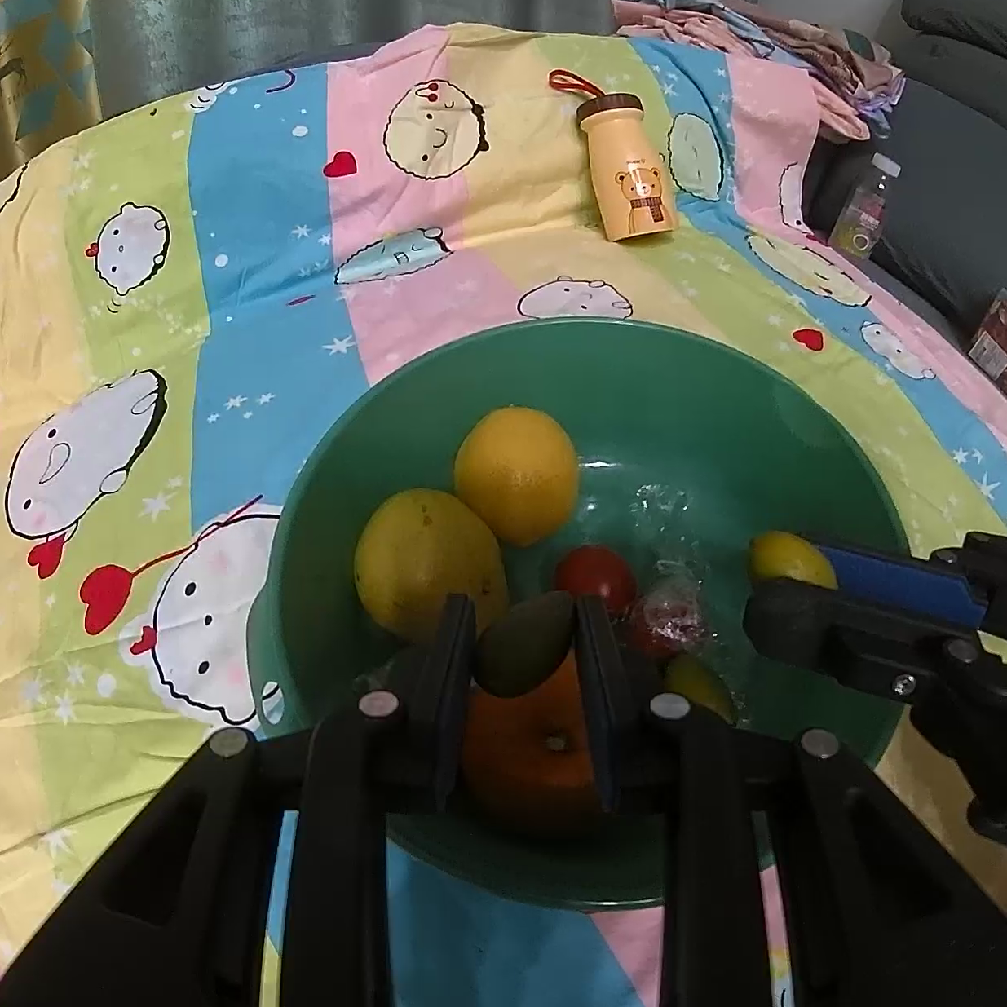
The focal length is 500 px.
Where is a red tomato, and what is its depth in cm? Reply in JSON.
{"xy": [594, 576], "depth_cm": 18.6}
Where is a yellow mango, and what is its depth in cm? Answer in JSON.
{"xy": [426, 571], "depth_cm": 15.6}
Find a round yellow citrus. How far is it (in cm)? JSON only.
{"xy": [517, 474], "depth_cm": 19.0}
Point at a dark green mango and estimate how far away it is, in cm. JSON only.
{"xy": [523, 646], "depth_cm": 10.7}
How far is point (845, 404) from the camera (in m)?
0.29
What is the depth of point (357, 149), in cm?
32.3
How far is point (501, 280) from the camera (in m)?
0.35
